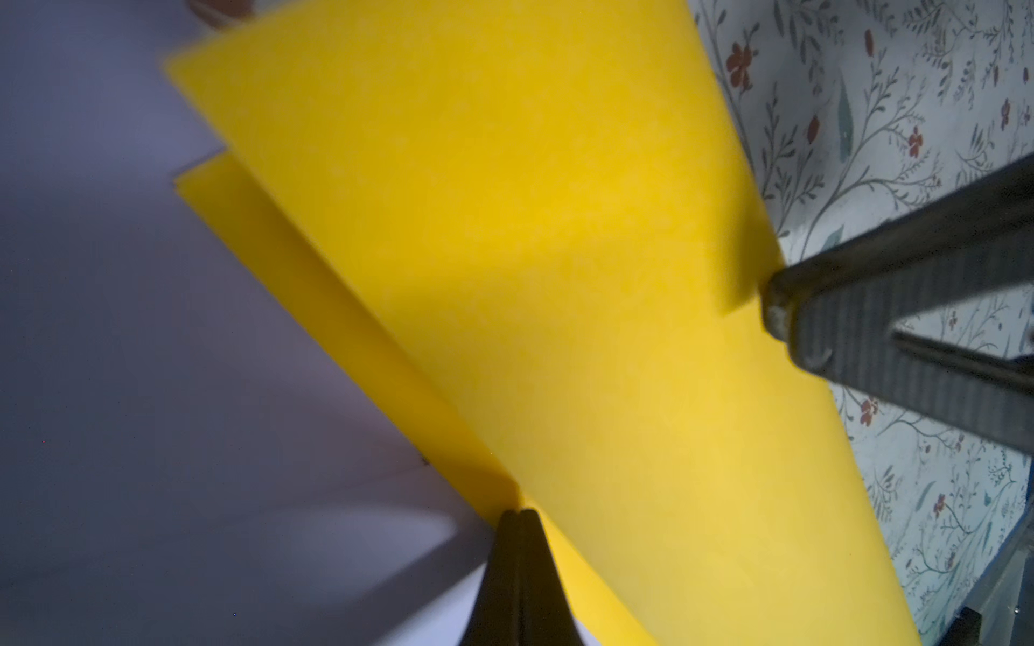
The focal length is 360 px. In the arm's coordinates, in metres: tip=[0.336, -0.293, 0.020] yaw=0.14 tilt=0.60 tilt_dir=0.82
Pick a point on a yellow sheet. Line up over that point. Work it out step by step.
Yellow sheet: at (497, 153)
Spot straight below the gripper: (510, 519)
Error right in the picture: about -0.016 m
Error up in the picture: about 0.079 m
Picture right, in the arm's axes = (cos(yaw), sin(yaw)) = (cos(0.14), sin(0.14)) = (0.990, 0.140)
Picture up, in the arm's axes = (-sin(yaw), cos(yaw)) = (-0.140, 0.990)
Move = error right * picture right + error up * picture up = -0.016 * (0.990, 0.140) + 0.079 * (-0.140, 0.990) = (-0.027, 0.076) m
New position = tip + move = (0.336, -0.293) + (-0.027, 0.076) = (0.309, -0.217) m
Distance to move = sqrt((-0.027)^2 + 0.076^2) = 0.081 m
Lined up already (within 0.02 m)? 0.081 >= 0.02, so no
